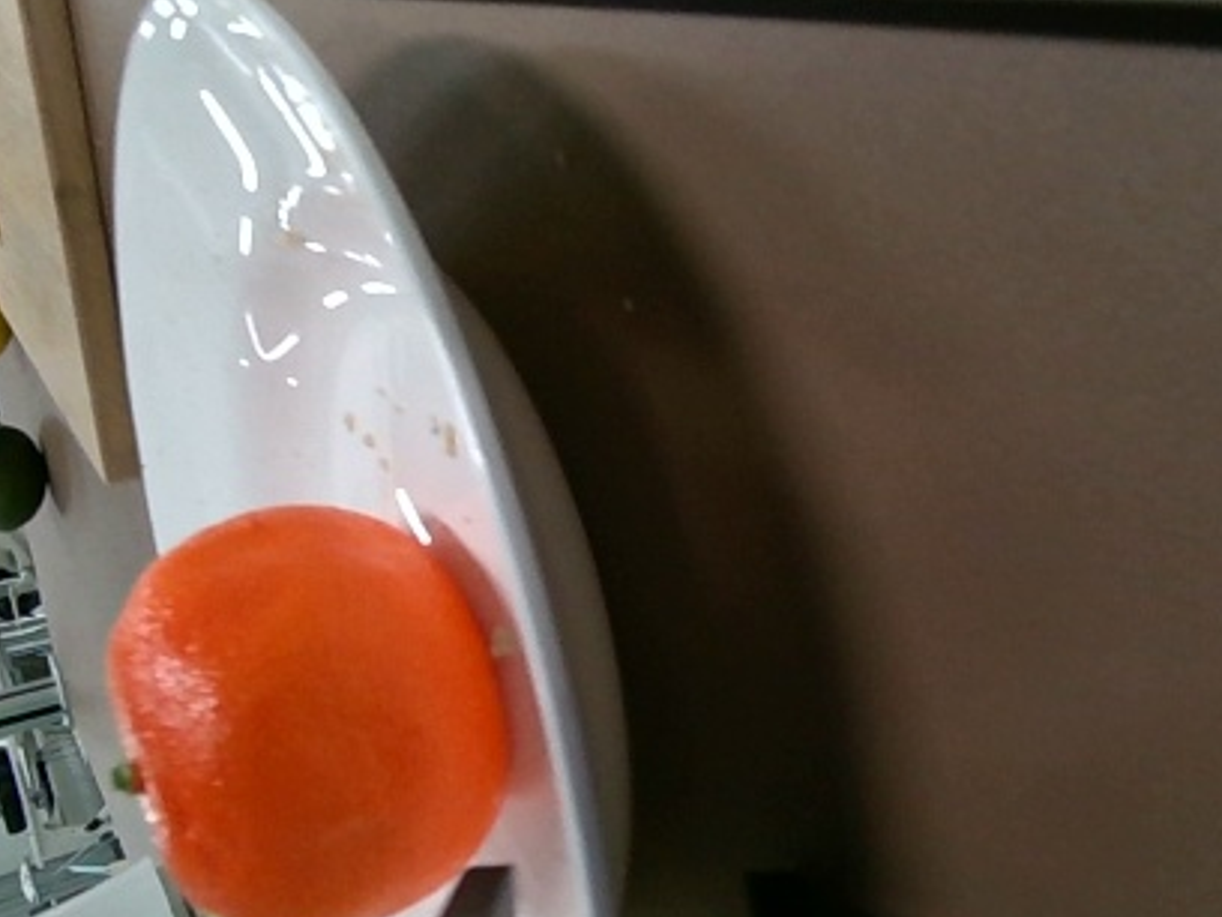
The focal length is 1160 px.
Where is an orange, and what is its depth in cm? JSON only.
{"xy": [304, 690], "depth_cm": 18.0}
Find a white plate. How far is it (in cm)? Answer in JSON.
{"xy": [309, 364], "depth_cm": 24.0}
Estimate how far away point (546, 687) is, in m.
0.12
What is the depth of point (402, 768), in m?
0.18
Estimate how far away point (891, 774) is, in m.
0.13
